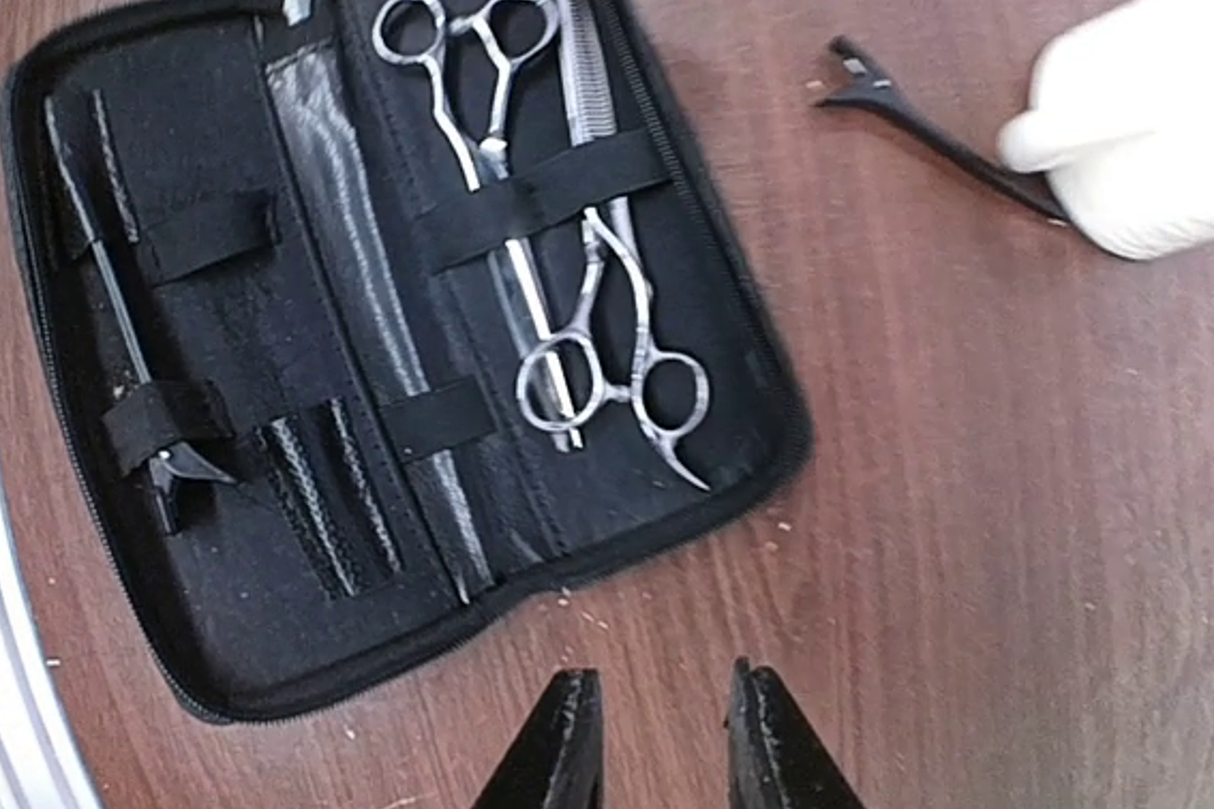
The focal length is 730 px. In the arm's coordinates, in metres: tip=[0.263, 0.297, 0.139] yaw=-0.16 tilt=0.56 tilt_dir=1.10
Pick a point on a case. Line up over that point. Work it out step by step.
Case: at (298, 242)
Where the gripper would land: (590, 541)
Gap right in the picture ≈ -0.087 m
Gap up in the picture ≈ 0.089 m
Picture right, in the arm's axes = (cos(yaw), sin(yaw)) = (cos(-0.16), sin(-0.16)) = (0.987, -0.159)
Picture up, in the arm's axes = (-sin(yaw), cos(yaw)) = (0.159, 0.987)
Move = gap right * picture right + gap up * picture up = -0.087 * (0.987, -0.159) + 0.089 * (0.159, 0.987) = (-0.072, 0.102) m
New position = tip + move = (0.263, 0.297) + (-0.072, 0.102) = (0.191, 0.399) m
Distance to move = sqrt((-0.072)^2 + 0.102^2) = 0.125 m
Already lined up (within 0.02 m)? 0.125 >= 0.02, so no
